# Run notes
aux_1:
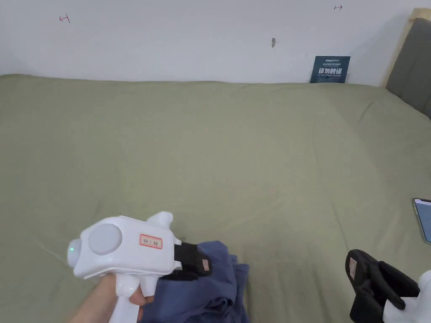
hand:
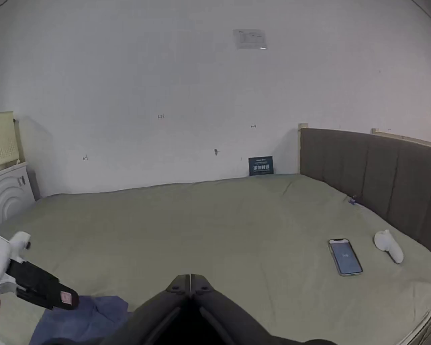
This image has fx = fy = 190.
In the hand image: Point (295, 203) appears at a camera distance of 76.3 centimetres.
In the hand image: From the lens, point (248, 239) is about 55.7 centimetres away.
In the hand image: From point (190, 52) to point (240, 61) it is 34.0 centimetres.
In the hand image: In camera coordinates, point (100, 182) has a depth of 125.9 centimetres.
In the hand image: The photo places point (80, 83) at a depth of 108.7 centimetres.
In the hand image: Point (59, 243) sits 52.9 centimetres from the camera.
